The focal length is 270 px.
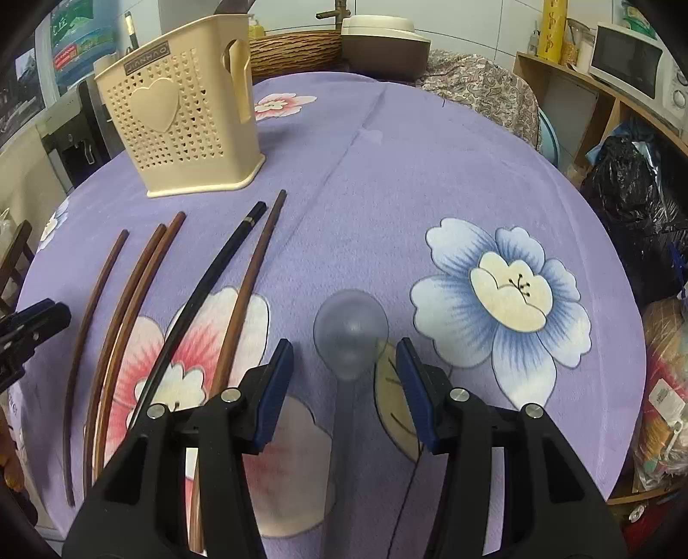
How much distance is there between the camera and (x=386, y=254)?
0.165 m

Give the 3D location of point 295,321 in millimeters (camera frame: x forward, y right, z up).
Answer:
(138, -26, -23)

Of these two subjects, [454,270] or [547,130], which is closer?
[454,270]

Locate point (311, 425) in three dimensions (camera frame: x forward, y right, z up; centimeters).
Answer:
(10.6, -1.5, -6.7)

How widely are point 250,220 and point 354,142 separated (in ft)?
0.504

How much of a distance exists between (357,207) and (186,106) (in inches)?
6.36

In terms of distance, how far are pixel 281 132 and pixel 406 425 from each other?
1.056ft

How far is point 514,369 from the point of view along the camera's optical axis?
117 millimetres

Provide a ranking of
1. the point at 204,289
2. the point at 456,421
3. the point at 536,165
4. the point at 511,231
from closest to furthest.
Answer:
the point at 456,421 → the point at 204,289 → the point at 511,231 → the point at 536,165

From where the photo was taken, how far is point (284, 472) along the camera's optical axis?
0.092 metres

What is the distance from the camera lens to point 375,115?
0.312 m

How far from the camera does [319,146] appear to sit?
0.255m

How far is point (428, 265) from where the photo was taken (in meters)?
0.160

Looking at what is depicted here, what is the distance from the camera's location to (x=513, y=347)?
124 mm

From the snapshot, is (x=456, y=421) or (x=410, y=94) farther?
(x=410, y=94)

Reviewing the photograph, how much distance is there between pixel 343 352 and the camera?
0.419 ft

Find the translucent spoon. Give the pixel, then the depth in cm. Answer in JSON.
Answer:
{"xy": [350, 333], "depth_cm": 13.4}

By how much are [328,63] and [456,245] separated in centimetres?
77.7
